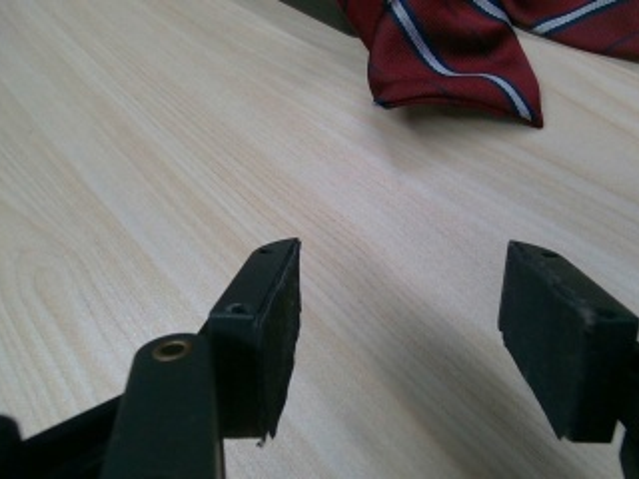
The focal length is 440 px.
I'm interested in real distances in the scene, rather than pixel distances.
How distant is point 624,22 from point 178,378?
188mm

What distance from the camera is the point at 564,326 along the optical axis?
0.223 feet

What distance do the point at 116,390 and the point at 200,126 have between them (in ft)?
0.35

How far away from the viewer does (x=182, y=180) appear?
18.1 cm

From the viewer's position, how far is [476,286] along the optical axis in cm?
13.2

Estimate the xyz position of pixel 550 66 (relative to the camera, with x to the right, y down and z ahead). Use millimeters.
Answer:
(88, -66, 157)

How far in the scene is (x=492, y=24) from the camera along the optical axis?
160 millimetres

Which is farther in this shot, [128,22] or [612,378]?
[128,22]

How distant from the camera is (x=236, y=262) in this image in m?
0.16

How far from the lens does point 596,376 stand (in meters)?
0.06

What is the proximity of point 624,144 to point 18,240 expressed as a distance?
9.23 inches

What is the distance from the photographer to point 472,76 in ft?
0.48

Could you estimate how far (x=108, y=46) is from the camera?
0.756ft

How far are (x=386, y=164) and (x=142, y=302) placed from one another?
3.98 inches

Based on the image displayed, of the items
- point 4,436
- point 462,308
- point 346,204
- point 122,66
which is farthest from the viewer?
point 122,66

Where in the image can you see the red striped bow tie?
(456, 50)

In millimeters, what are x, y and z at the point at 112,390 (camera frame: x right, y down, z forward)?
(-68, 50, 150)
